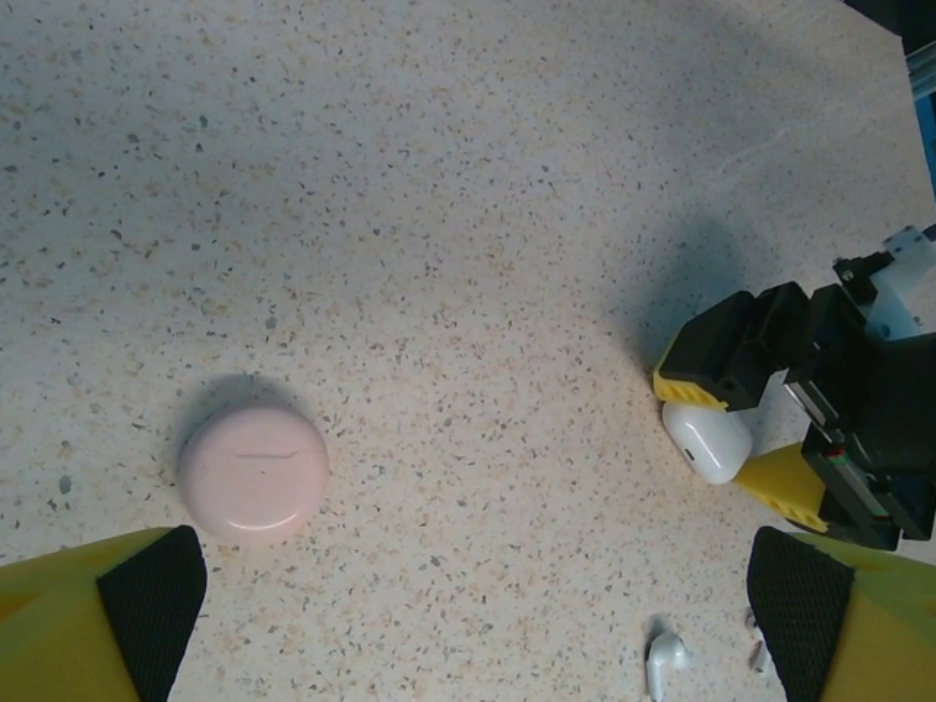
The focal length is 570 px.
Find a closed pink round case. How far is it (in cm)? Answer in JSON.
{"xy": [252, 473], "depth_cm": 19.0}
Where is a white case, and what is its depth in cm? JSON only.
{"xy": [707, 440], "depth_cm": 30.6}
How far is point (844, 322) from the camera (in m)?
0.248
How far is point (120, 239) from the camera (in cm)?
20.1
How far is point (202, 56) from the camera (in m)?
0.227
